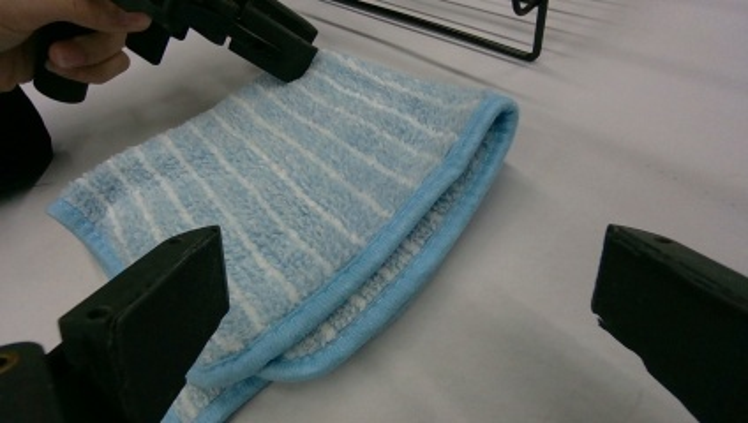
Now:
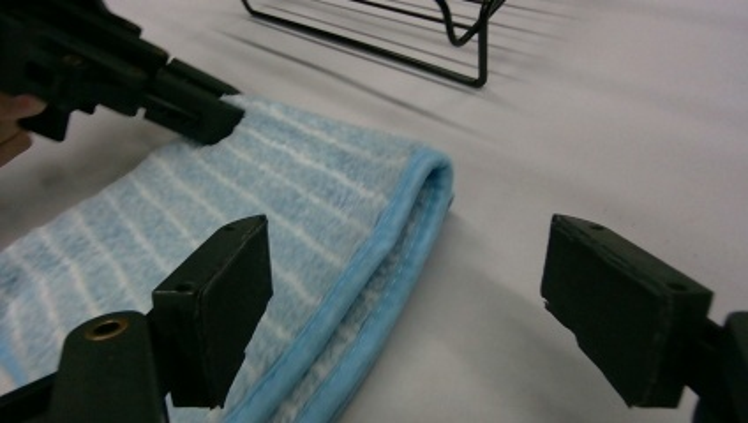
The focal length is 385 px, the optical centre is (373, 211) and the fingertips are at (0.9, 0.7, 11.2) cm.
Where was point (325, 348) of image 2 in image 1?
[391, 256]
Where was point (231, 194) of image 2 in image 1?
[308, 130]
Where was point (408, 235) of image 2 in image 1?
[472, 170]
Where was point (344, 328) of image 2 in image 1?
[410, 242]
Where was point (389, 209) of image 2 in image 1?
[460, 143]
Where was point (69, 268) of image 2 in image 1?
[161, 183]
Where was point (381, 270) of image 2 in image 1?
[447, 196]
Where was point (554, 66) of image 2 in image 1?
[604, 45]
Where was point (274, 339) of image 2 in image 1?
[348, 243]
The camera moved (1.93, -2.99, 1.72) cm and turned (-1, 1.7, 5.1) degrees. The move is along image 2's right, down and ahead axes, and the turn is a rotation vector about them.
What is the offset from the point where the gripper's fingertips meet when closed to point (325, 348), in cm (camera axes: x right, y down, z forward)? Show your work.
In image 1: (391, 256)
Lens distortion: small
Without the rotation = (391, 256) rotated by (1, -1.7, -5.1) degrees = (383, 248)
Shift in y = 248 - 348 = -100 px
Pixels from centre = 248 - 211 = 37 px
Depth = (focal length * move down - pixels from centre * move ahead) / shift = (385 * (-2.99) - 37 * 1.72) / (-100) = (-1151.15 - 63.64) / (-100) = -1214.79 / (-100) = 12.1 cm
Right of the camera = (x - centre x) * depth / focal length = (325 - 373) * 12.1 / 385 = -1.5 cm
Down from the camera = (y - centre y) * depth / focal length = (348 - 211) * 12.1 / 385 = 4.3 cm
Offset = (right, down, depth) - fingertips = (-1.5, 4.3, 12.1) - (0.9, 0.7, 11.2) = (-2.4, 3.6, 0.9) cm
Would closing now pinch that exact spot? no
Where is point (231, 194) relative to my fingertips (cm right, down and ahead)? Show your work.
In image 1: (308, 130)
Lens distortion: small
Without the rotation = (308, 130) rotated by (1, -1.7, -5.1) degrees = (289, 129)
Shift in y = 129 - 194 = -65 px
Pixels from centre = 129 - 211 = -82 px
Depth = (focal length * move down - pixels from centre * move ahead) / shift = (385 * (-2.99) - (-82) * 1.72) / (-65) = (-1151.15 - (-141.04)) / (-65) = -1010.11 / (-65) = 15.5 cm
Right of the camera = (x - centre x) * depth / focal length = (231 - 373) * 15.5 / 385 = -5.7 cm
Down from the camera = (y - centre y) * depth / focal length = (194 - 211) * 15.5 / 385 = -0.7 cm
Offset = (right, down, depth) - fingertips = (-5.7, -0.7, 15.5) - (0.9, 0.7, 11.2) = (-6.6, -1.4, 4.3) cm
Would closing now pinch that exact spot? no
